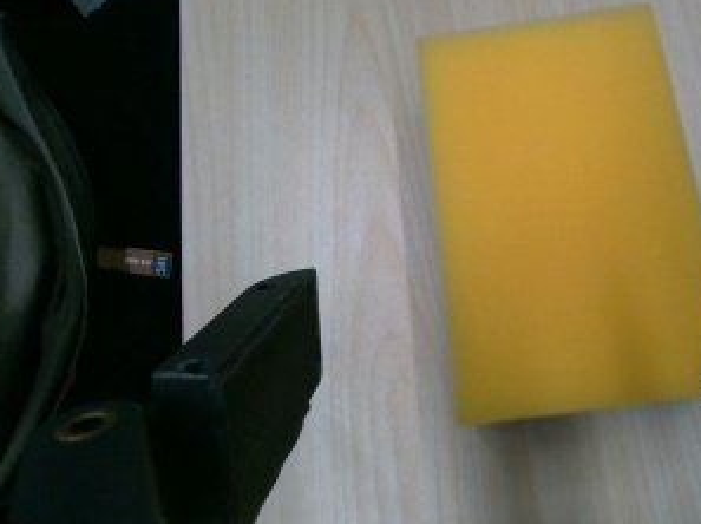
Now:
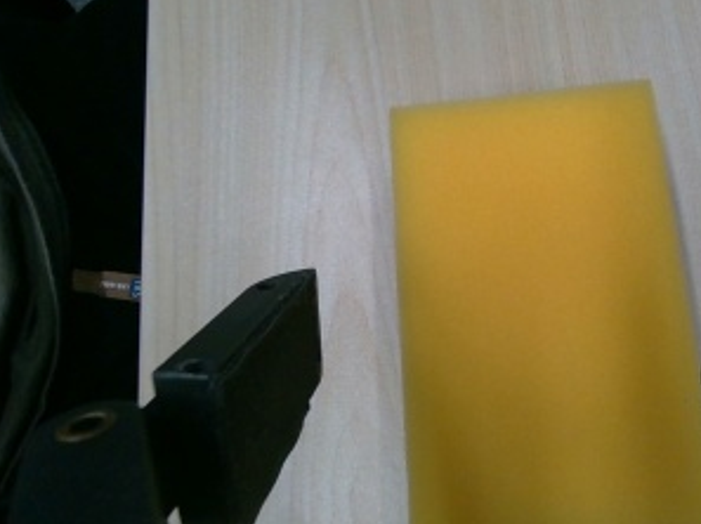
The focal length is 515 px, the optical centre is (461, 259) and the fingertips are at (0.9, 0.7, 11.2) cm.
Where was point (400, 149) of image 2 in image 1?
[425, 78]
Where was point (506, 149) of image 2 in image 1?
[523, 71]
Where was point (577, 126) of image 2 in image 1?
[587, 51]
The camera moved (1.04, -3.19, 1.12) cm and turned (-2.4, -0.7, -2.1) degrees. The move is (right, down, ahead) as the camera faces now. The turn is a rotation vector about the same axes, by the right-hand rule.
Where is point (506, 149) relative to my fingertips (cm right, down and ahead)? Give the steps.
Same point in image 1: (523, 71)
Lens distortion: small
Without the rotation = (523, 71) rotated by (2.4, 0.7, 2.1) degrees = (538, 48)
Shift in y = 48 − 149 = -101 px
Pixels from centre = 48 − 259 = -211 px
Depth = (focal length × move down − pixels from centre × move ahead) / shift = (515 × (-3.19) − (-211) × 1.12) / (-101) = (-1642.85 − (-236.32)) / (-101) = -1406.53 / (-101) = 13.9 cm
Right of the camera = (x − centre x) × depth / focal length = (506 − 461) × 13.9 / 515 = 1.2 cm
Down from the camera = (y − centre y) × depth / focal length = (149 − 259) × 13.9 / 515 = -3.0 cm
Offset = (right, down, depth) − fingertips = (1.2, -3.0, 13.9) − (0.9, 0.7, 11.2) = (0.3, -3.7, 2.7) cm
Between the fingers? no
